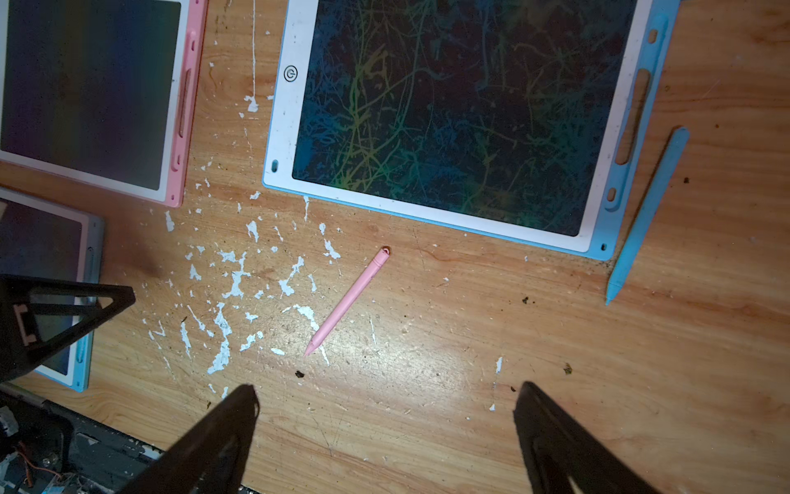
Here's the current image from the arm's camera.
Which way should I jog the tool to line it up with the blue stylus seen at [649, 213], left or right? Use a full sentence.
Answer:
The blue stylus seen at [649, 213] lies to the gripper's right.
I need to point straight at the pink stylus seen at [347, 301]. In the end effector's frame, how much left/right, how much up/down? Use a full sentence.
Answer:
The alignment correction needed for the pink stylus seen at [347, 301] in the gripper frame is 3.6 cm to the left and 6.1 cm down.
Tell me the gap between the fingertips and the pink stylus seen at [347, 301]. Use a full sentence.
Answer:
Measured from the fingertips, the pink stylus seen at [347, 301] is 14.7 cm away.
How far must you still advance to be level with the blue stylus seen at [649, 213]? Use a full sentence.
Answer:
The remaining forward travel before the fingers are even with the blue stylus seen at [649, 213] is 11.8 cm.
